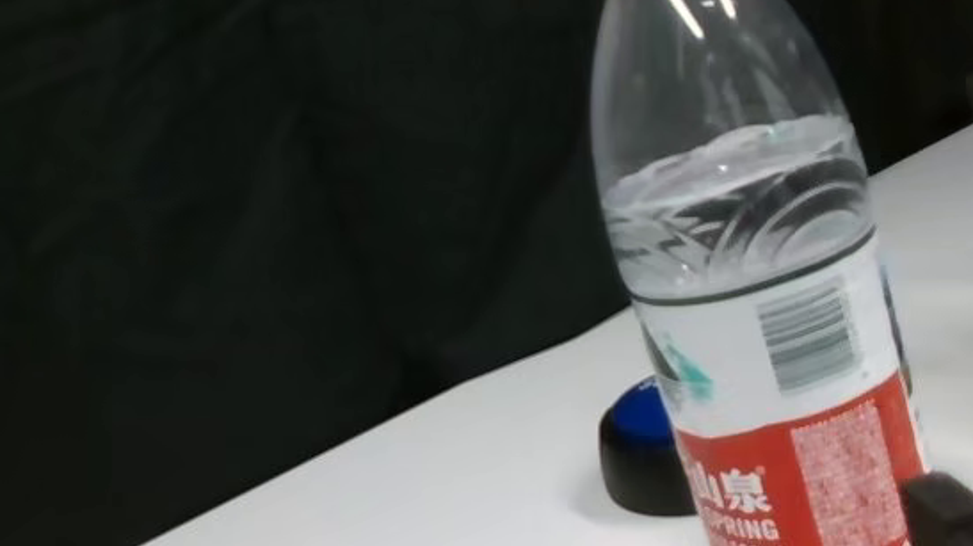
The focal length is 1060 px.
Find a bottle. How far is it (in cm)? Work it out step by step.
Location: (731, 180)
Edges: (633, 305), (877, 254)
Size in pixels = √((877 - 633)² + (305 - 254)²) = 249 px
True size ≈ 6.0 cm
Depth = focal length × true size / size in pixels = 1060 × 6.0 / 249 = 25.5 cm
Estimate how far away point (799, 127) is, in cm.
24.9
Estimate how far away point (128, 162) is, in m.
0.54
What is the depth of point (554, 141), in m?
0.64
